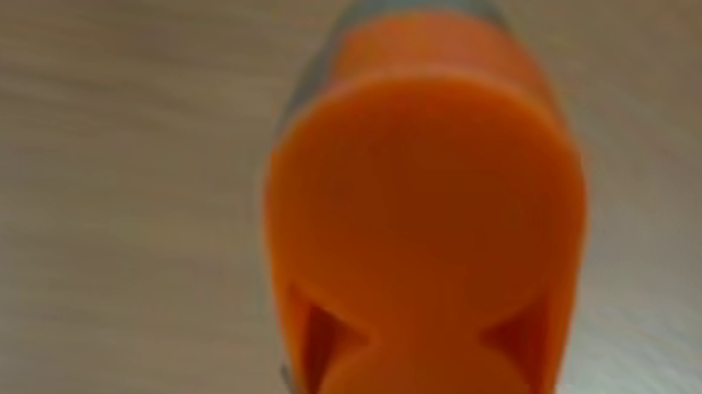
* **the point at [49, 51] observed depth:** 21 cm
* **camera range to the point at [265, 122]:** 21 cm
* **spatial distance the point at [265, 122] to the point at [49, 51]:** 6 cm
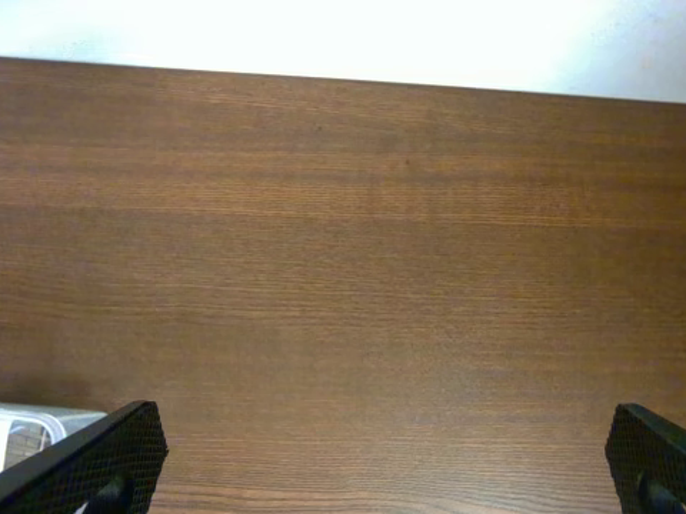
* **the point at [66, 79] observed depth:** 48 cm
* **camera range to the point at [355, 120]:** 47 cm
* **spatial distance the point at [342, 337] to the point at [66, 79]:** 37 cm
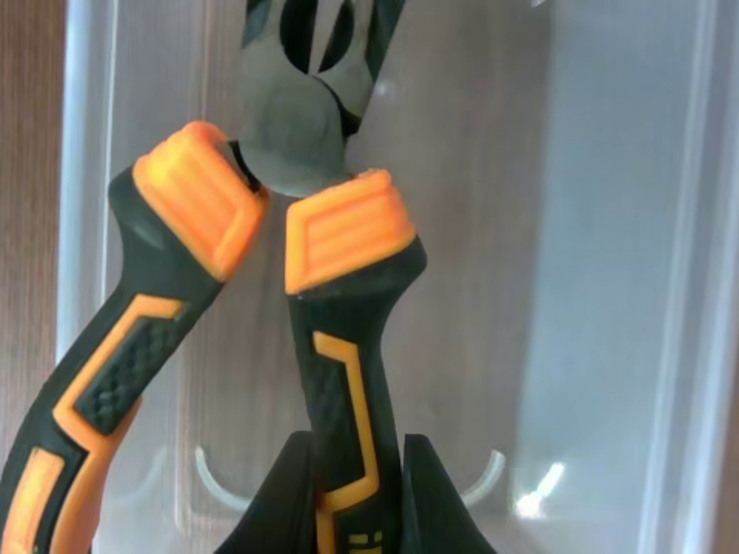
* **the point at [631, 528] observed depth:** 27 cm
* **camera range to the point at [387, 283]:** 8 cm
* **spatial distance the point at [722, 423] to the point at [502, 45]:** 23 cm
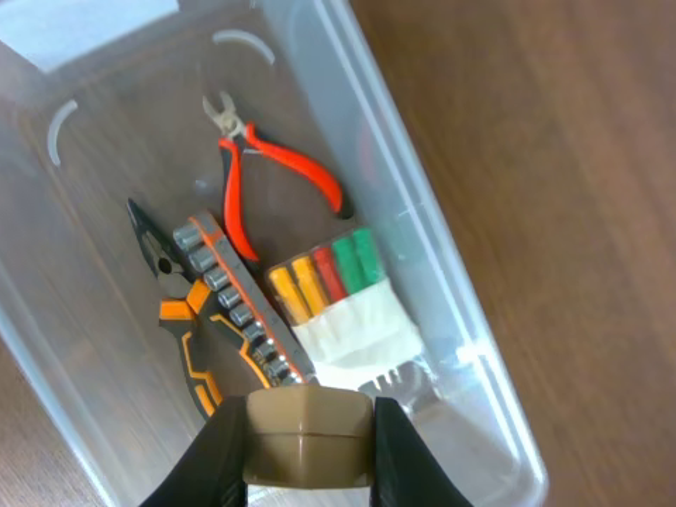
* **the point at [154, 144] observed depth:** 27 cm
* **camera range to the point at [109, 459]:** 29 cm
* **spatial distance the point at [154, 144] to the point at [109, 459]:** 21 cm
